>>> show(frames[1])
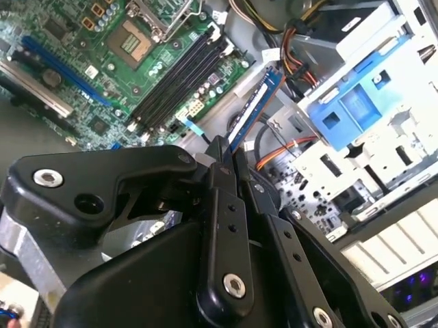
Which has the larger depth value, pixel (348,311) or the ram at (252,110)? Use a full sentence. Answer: Of pixel (348,311) and the ram at (252,110), the one farther from the camera is the ram at (252,110).
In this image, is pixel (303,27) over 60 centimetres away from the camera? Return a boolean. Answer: False
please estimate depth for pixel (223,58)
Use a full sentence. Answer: Pixel (223,58) sits 32.4 centimetres from the camera.
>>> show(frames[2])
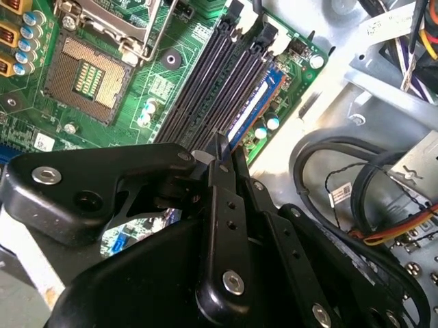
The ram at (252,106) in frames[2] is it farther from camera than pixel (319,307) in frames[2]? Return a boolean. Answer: True
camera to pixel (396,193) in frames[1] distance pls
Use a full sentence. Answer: Pixel (396,193) in frames[1] has a depth from the camera of 24.7 centimetres.
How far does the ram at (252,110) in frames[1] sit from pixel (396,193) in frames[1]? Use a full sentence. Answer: The distance separating pixel (396,193) in frames[1] and the ram at (252,110) in frames[1] is roughly 18.4 centimetres.
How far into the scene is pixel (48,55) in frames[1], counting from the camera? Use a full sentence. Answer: The camera depth at pixel (48,55) in frames[1] is 31.0 centimetres.
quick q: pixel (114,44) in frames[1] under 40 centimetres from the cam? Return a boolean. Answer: True
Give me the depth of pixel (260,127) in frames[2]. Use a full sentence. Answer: Looking through the camera, pixel (260,127) in frames[2] is about 17.3 centimetres away.
